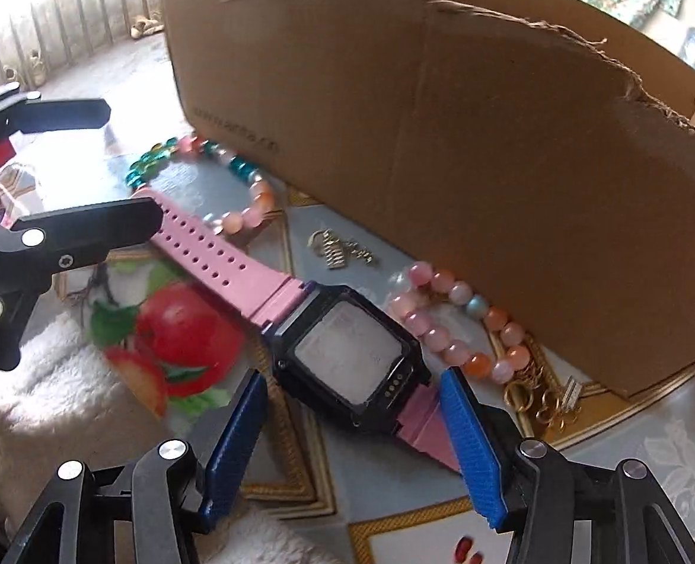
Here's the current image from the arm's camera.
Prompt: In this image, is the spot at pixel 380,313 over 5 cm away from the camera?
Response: Yes

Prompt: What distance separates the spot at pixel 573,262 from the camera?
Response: 8.7 cm

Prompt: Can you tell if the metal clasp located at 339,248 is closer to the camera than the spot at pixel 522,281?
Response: No

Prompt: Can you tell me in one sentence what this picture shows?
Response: A robot gripper with blue-padded fingers reaches toward a pink-strapped watch lying face down among beaded bracelets on a patterned tablecloth, in front of a cardboard box.

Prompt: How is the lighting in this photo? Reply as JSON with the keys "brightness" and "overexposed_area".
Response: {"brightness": "bright, daylight-like", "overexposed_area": "upper left background"}

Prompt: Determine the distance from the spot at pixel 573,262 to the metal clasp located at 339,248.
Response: 8.0 cm

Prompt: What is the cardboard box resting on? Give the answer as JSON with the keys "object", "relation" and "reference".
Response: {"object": "cardboard box", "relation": "on", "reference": "patterned tablecloth"}

